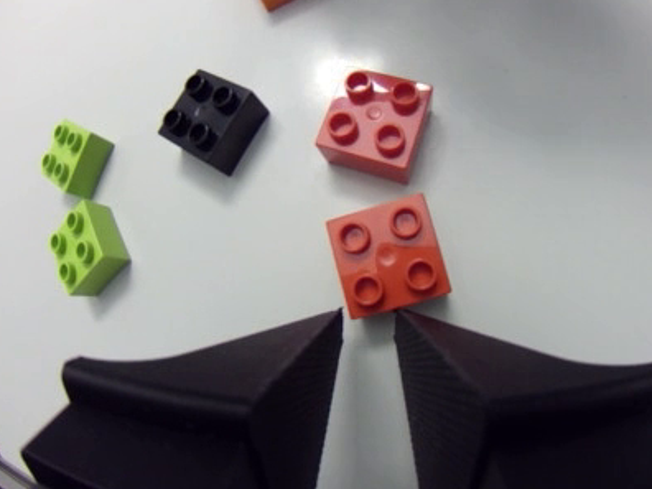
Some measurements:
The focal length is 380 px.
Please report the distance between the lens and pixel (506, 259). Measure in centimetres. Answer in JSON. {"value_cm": 11.9}
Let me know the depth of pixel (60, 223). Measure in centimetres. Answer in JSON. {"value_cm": 17.1}
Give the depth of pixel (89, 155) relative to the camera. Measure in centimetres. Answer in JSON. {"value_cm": 15.4}
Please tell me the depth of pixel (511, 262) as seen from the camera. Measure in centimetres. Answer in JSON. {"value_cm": 11.8}
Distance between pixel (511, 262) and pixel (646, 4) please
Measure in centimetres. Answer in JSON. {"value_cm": 16.3}
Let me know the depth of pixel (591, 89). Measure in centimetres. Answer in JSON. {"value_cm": 11.4}
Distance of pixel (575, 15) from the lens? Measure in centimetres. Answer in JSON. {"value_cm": 11.8}
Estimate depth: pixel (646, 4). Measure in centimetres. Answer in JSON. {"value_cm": 10.7}
